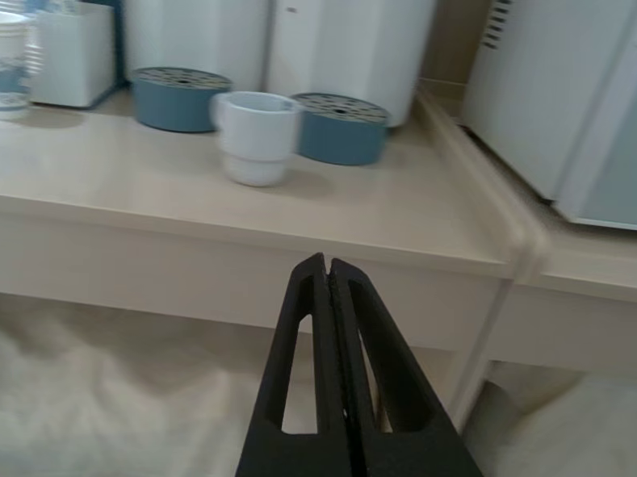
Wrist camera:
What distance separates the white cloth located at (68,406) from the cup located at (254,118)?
About 18.3 inches
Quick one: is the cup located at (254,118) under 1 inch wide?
No
